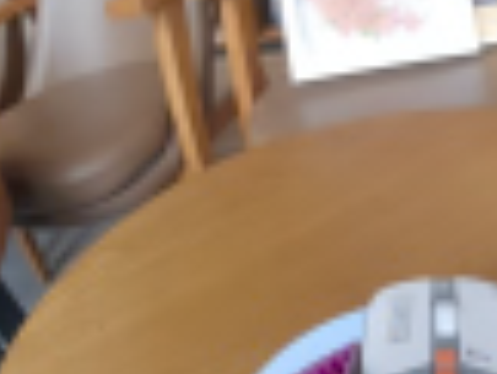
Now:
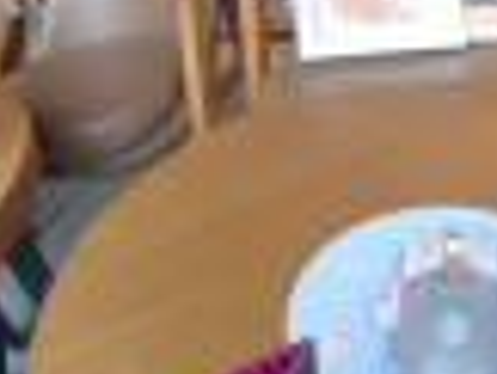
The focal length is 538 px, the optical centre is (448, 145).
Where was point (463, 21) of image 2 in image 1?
[475, 23]
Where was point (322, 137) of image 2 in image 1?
[287, 197]
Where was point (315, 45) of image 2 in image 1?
[309, 65]
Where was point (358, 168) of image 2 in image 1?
[325, 241]
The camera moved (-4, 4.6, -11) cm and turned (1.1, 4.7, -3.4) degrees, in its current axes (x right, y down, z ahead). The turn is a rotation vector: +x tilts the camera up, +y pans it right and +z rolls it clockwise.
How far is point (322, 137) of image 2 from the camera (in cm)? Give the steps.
In image 1: (287, 197)
Lens distortion: too large to triangulate
Estimated depth ~ 49.8 cm
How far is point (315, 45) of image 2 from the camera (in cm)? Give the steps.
In image 1: (309, 65)
Lens distortion: small
Corrected for the turn = (309, 65) rotated by (-1.1, -4.7, 3.4) degrees = (266, 64)
Disparity in x = 266 - 315 = -49 px
Pixels from centre = 266 - 448 = -182 px
Depth = (focal length * move right - pixels from centre * move ahead) / disparity = (538 * (-4) - (-182) * (-11)) / (-49) = (-2152 - 2002) / (-49) = -4154 / (-49) = 84.8 cm
